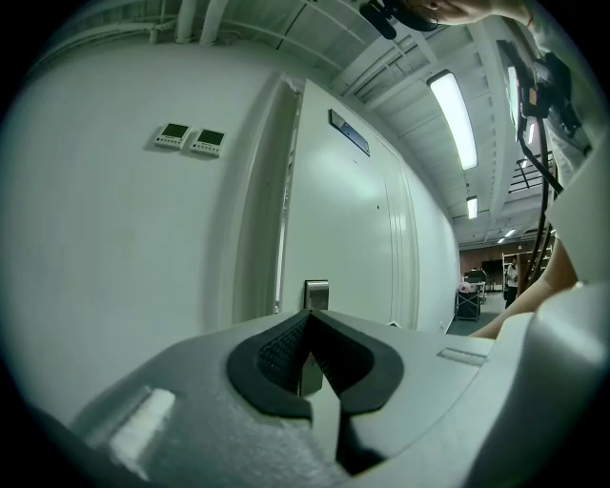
Operator: Which of the two, the spot at 371,181 or the spot at 277,111, is further from the camera? Answer in a sentence.
Robot: Of the spot at 371,181 and the spot at 277,111, the camera is farther from the spot at 371,181.
Operator: Let me know the depth of the spot at 410,157. Answer in a sentence.
Robot: In this image, the depth of the spot at 410,157 is roughly 1.257 m.
Operator: What is the depth value of the spot at 405,122? Answer in a sentence.
Robot: In this image, the depth of the spot at 405,122 is roughly 1.027 m.
Operator: Work out which of the spot at 316,128 and the spot at 407,133 is closer to the camera. Answer in a sentence.
Robot: From the camera's viewpoint, the closer of the spot at 316,128 and the spot at 407,133 is the spot at 316,128.
Operator: Say how far the spot at 316,128 is from the spot at 371,181. Answer in a sentence.
Robot: In the real scene, the spot at 316,128 and the spot at 371,181 are separated by 0.327 m, point to point.
Operator: The spot at 277,111 from the spot at 405,122, distance? Answer in a sentence.
Robot: In the real scene, the spot at 277,111 and the spot at 405,122 are separated by 1.445 m, point to point.
Operator: Would you say the spot at 254,238 lies more than 0.2 m from where the camera is?
Robot: Yes
